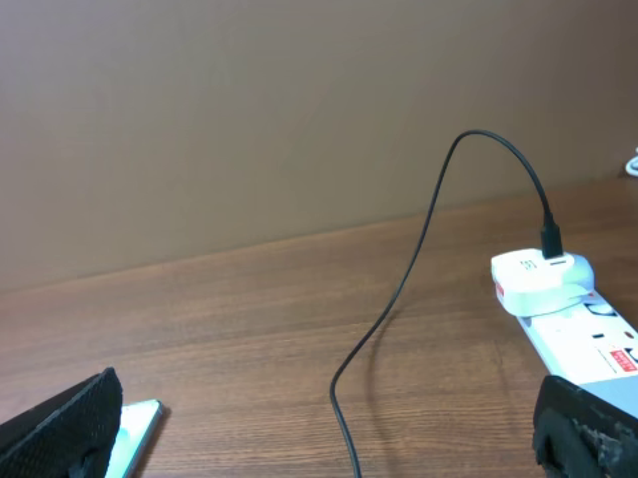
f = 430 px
Checking: how far is the spot at pixel (16, 161) from the spot at pixel (471, 20) (centimetres)? Round it. Format: JSON -> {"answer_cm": 67}
Check which of the spot at pixel (471, 20) and the spot at pixel (378, 325) is farther from the camera. Format: JSON -> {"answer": "spot at pixel (471, 20)"}
Which one is less deep in the scene, the spot at pixel (427, 373) or the spot at pixel (499, 48)? Format: JSON -> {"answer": "spot at pixel (427, 373)"}
depth from camera for the spot at pixel (525, 198)
Answer in centimetres. Round it. Format: JSON -> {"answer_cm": 56}
Is the gap between the camera and the spot at pixel (16, 161) smaller than 30 centimetres? Format: JSON -> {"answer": false}
camera to the spot at pixel (204, 29) distance pls
Answer in centimetres. Round it. Format: JSON -> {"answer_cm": 54}
